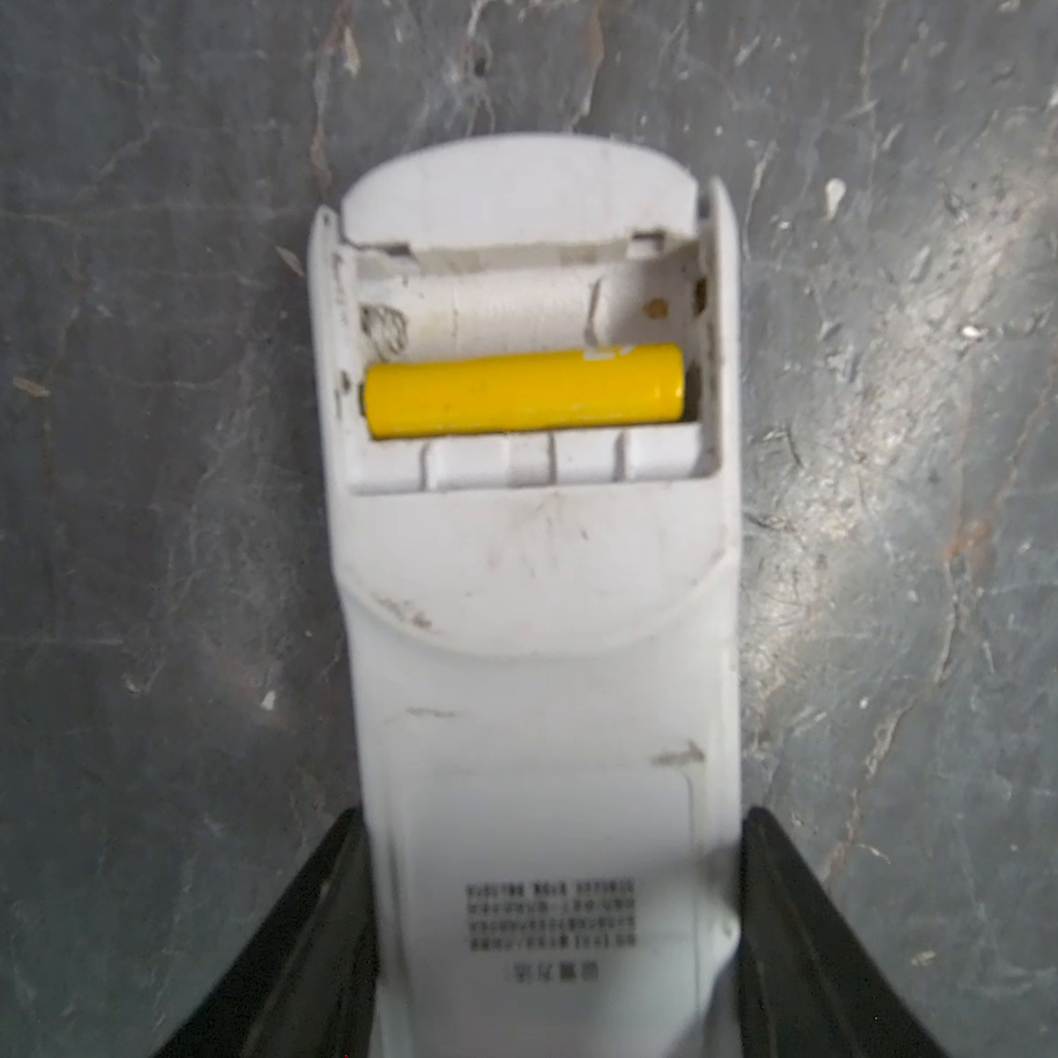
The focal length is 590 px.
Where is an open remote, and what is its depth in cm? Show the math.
Pixel: (542, 642)
Edges: (340, 598), (738, 595)
Size in pixels = √((738 - 340)² + (598 - 595)²) = 398 px
True size ≈ 5.3 cm
Depth = focal length × true size / size in pixels = 590 × 5.3 / 398 = 7.9 cm
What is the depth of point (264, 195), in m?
0.10
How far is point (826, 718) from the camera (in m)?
0.12
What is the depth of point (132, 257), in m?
0.10
